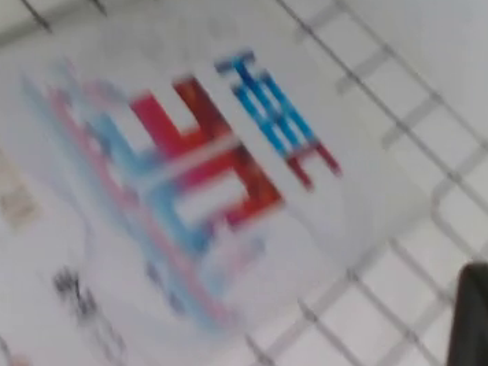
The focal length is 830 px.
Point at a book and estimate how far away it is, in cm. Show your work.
Position in the image: (82, 206)
Edges: (34, 40), (218, 349)
Span in pixels = √((218 - 34)² + (349 - 40)²) = 360 px
True span ≈ 19.7 cm
Depth = focal length · true span / span in pixels = 830 · 19.7 / 360 = 45.4 cm
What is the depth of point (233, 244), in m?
0.45
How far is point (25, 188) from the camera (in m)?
0.42
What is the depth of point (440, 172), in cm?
53.4
